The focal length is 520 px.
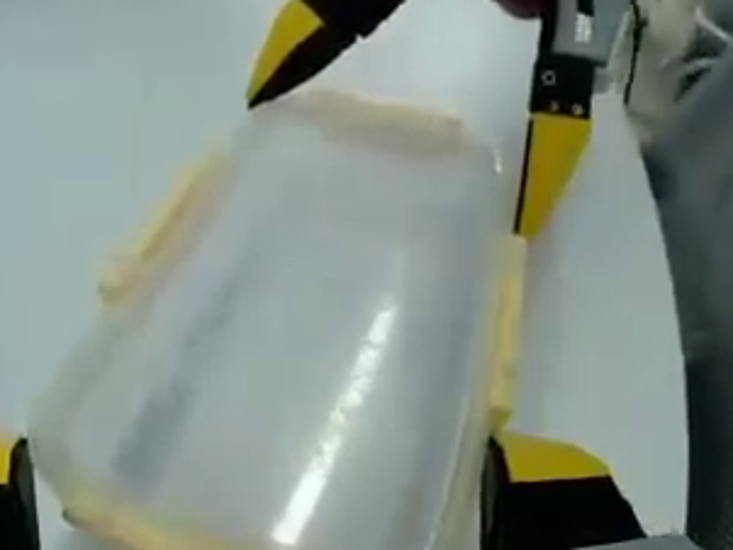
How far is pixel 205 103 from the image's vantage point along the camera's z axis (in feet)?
1.05

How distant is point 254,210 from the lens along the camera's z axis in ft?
0.75

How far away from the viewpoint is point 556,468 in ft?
0.32

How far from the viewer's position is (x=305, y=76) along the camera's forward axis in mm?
204

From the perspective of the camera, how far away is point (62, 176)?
0.854 ft

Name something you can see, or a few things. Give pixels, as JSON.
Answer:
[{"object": "clear plastic food container", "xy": [305, 346]}]

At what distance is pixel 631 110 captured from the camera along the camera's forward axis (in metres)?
1.79

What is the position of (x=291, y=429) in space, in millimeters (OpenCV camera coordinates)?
(-24, 53, 170)

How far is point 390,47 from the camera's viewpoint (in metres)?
0.39

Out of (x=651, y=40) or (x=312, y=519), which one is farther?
(x=651, y=40)

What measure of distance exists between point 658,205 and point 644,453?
193 millimetres

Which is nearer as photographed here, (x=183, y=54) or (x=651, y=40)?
(x=183, y=54)

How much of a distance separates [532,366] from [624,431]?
0.180 feet

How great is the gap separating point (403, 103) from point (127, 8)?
307 millimetres

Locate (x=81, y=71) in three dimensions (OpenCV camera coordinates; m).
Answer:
(-0.220, -0.157, 0.337)

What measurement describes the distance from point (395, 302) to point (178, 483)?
0.363 ft

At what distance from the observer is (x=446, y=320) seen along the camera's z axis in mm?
212

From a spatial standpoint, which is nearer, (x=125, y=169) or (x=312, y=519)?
(x=312, y=519)
